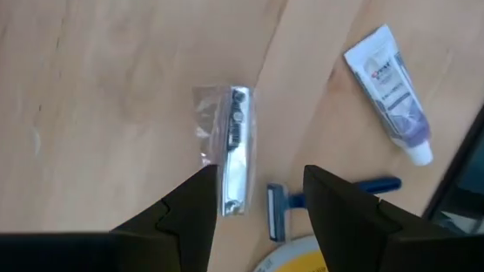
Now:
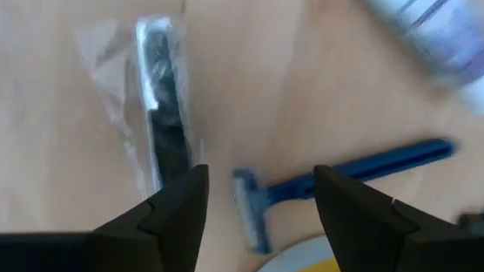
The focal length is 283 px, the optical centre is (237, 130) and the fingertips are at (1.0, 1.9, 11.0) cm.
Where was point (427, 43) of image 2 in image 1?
[394, 120]
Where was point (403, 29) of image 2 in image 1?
[383, 108]
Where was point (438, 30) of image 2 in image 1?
[400, 113]
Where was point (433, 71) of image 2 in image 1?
[395, 136]
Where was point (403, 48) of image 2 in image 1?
[380, 118]
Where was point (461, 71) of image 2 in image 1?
[409, 139]
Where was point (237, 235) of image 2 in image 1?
[263, 227]
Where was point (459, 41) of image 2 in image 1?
[410, 122]
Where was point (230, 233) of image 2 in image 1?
[258, 225]
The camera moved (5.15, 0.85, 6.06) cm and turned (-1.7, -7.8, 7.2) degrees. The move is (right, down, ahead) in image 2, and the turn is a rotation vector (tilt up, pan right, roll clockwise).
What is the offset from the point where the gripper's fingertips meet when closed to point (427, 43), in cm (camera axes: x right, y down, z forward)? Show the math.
In image 1: (394, 120)
Lens distortion: small
Corrected for the turn = (394, 120) rotated by (1.7, 7.8, -7.2) degrees = (446, 86)
Shift in y = 86 - 43 = 43 px
Pixels from centre = 86 - 130 = -44 px
Depth = (focal length * move down - pixels from centre * move ahead) / shift = (283 * 0.85 - (-44) * 6.06) / 43 = (240.55 - (-266.64)) / 43 = 507.19 / 43 = 11.8 cm
Right of the camera: about 8.1 cm
Down from the camera: about -3.7 cm
From the fingertips = (right, down, depth) - fingertips = (8.1, -3.7, 11.8) - (1.0, 1.9, 11.0) = (7.1, -5.6, 0.8) cm
Would the fingertips close on that exact spot? no
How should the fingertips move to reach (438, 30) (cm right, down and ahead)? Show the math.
In image 1: (400, 113)
Lens distortion: small
Corrected for the turn = (400, 113) rotated by (1.7, 7.8, -7.2) degrees = (452, 78)
Shift in y = 78 - 30 = 48 px
Pixels from centre = 78 - 130 = -52 px
Depth = (focal length * move down - pixels from centre * move ahead) / shift = (283 * 0.85 - (-52) * 6.06) / 48 = (240.55 - (-315.12)) / 48 = 555.67 / 48 = 11.6 cm
Right of the camera: about 8.4 cm
Down from the camera: about -4.2 cm
From the fingertips = (right, down, depth) - fingertips = (8.4, -4.2, 11.6) - (1.0, 1.9, 11.0) = (7.4, -6.1, 0.6) cm
Would the fingertips close on that exact spot? no
